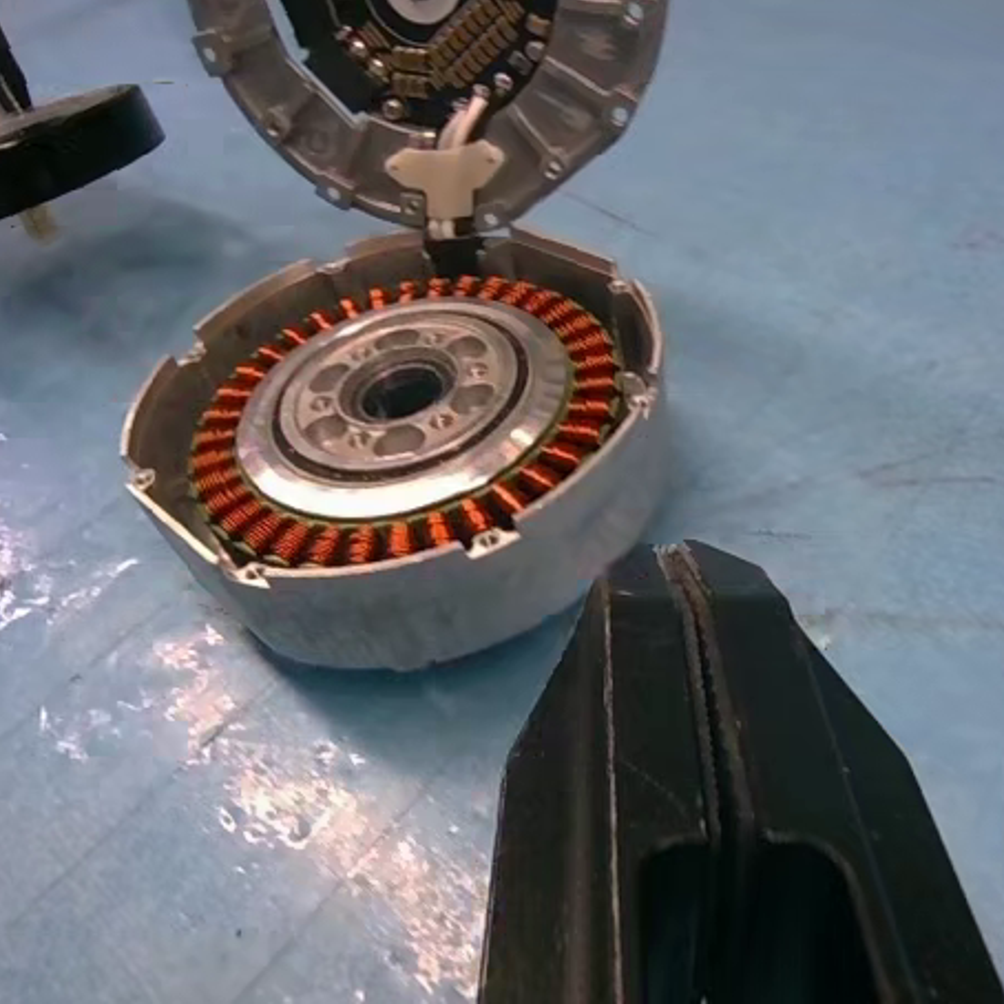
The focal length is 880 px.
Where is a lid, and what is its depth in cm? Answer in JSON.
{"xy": [436, 80], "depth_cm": 17.8}
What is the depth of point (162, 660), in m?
0.163
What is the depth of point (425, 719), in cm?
14.7
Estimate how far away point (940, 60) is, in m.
0.282
